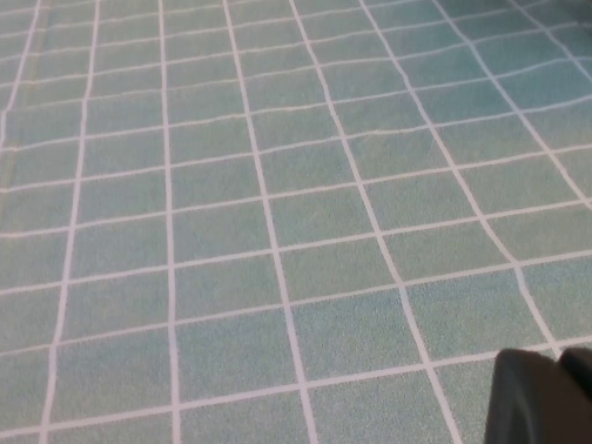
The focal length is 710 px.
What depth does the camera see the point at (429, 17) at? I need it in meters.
0.469
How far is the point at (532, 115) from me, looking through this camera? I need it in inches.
14.6
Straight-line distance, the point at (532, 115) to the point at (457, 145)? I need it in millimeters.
45
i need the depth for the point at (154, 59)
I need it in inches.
17.9
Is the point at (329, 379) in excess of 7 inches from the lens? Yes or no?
yes
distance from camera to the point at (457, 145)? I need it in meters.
0.359
